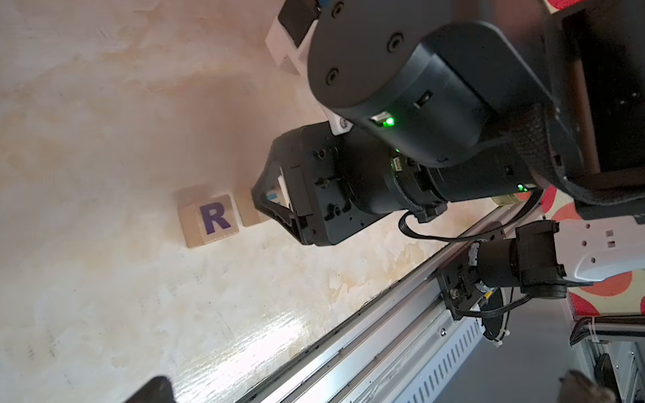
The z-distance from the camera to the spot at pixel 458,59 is 10.6 centimetres.
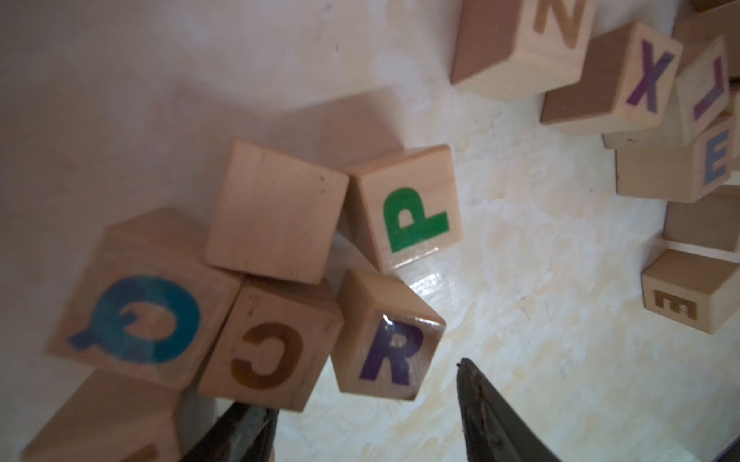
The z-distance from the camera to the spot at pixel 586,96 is 10.0 centimetres.
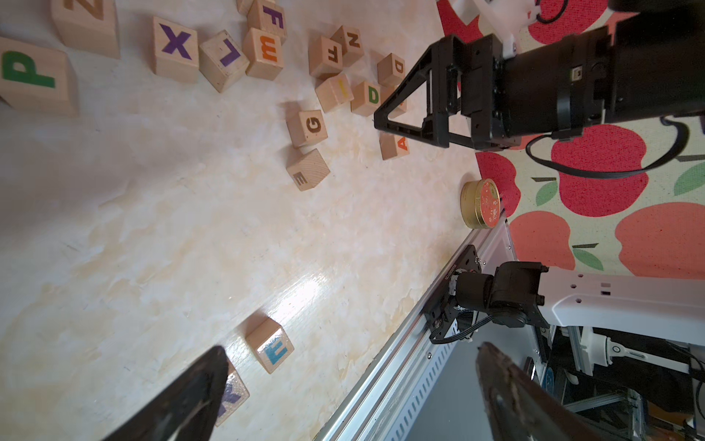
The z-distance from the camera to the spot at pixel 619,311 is 28.9 centimetres.
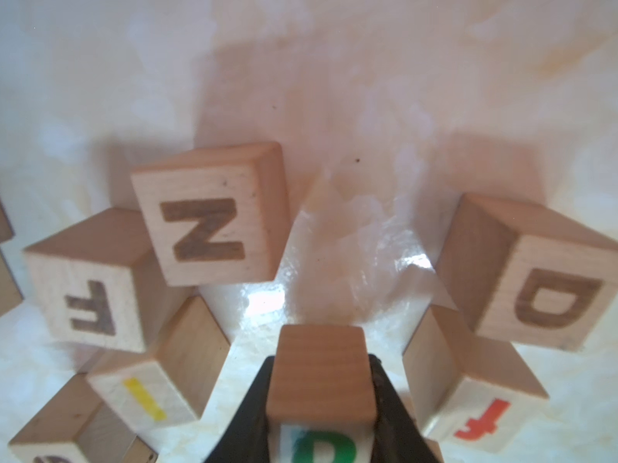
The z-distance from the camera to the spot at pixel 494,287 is 6.5 centimetres.
